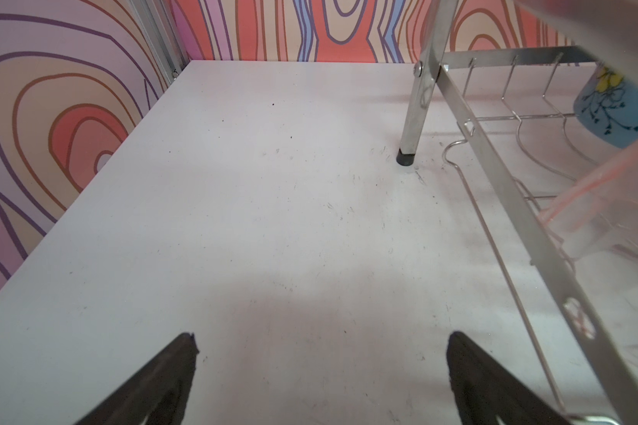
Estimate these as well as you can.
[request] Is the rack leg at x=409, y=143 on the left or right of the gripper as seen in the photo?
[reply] right
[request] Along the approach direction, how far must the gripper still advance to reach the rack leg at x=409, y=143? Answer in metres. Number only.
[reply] 0.161
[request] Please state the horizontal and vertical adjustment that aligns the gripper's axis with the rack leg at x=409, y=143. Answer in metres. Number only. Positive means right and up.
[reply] 0.080, 0.030
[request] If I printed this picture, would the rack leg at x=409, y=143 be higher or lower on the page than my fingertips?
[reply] higher
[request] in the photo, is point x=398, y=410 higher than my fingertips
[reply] no
